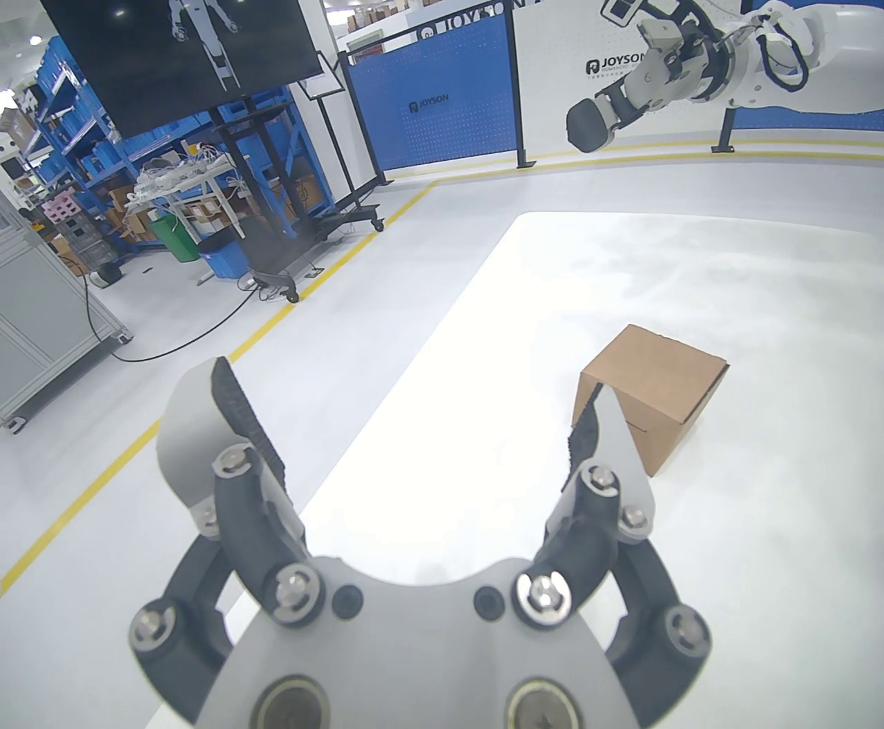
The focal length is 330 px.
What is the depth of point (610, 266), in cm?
50.9
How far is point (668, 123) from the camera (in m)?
2.183
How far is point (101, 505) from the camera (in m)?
1.248
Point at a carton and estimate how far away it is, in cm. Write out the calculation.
Location: (664, 380)
Endpoints: (597, 356), (693, 422)
Apparent size = sqrt((693 - 597)**2 + (422 - 356)**2) = 116 px
Actual size ~ 8.5 cm
Distance = focal length * actual size / apparent size = 330 * 8.5 / 116 = 24.2 cm
